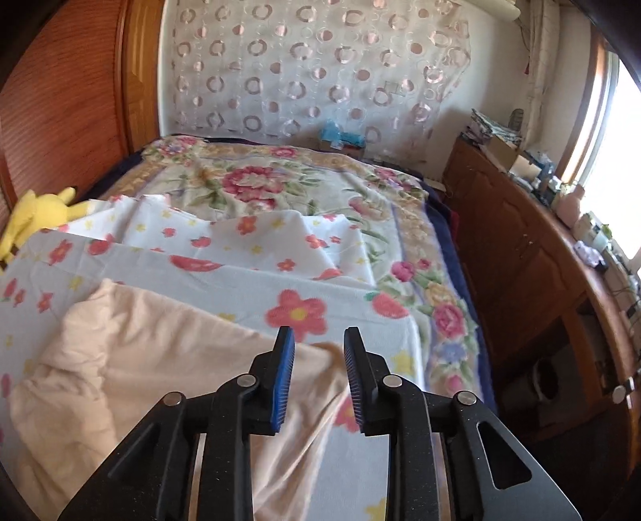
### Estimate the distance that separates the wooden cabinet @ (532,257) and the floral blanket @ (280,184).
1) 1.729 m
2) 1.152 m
2

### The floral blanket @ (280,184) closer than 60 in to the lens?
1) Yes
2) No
1

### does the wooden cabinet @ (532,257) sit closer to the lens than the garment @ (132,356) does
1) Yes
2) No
2

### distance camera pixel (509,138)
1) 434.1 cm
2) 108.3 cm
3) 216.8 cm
2

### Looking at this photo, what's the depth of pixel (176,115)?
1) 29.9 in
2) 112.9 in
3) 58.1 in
3

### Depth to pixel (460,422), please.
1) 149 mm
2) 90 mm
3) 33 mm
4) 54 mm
4

